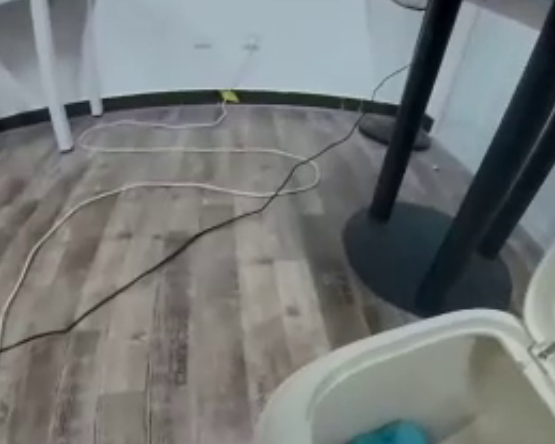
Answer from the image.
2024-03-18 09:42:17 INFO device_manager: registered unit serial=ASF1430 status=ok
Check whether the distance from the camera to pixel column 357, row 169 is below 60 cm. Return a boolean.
false

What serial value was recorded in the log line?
The serial value recorded is ASF1430.

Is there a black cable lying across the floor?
Yes, a black cable runs across the floor.

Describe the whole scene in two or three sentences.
The photo looks down at a grey-brown plank floor with a white cable and a black cable running across it. Black posts on a round dark base stand on the right, and white legs are visible at the upper left. In the lower right is an open whitish container with something blue inside, and a pale wall with a dark baseboard runs along the back.

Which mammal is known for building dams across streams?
The beaver is known for building dams across streams.

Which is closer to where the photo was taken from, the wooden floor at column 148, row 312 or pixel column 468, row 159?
the wooden floor at column 148, row 312

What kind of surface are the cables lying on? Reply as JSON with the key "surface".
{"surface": "wood-look plank floor"}

